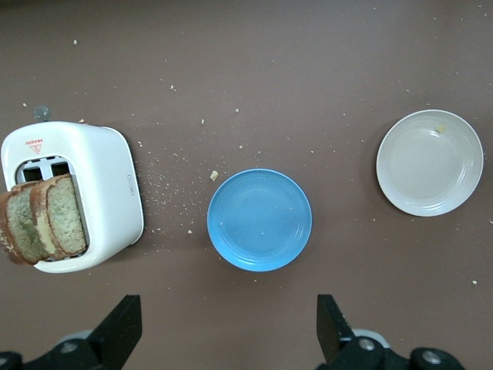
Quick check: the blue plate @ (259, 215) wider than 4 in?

yep

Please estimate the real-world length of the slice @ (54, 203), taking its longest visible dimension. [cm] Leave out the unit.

11.1

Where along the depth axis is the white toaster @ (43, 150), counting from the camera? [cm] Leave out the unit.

42.0

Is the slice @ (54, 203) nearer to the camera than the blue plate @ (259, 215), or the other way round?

slice

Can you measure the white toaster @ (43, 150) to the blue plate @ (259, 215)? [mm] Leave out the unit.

367

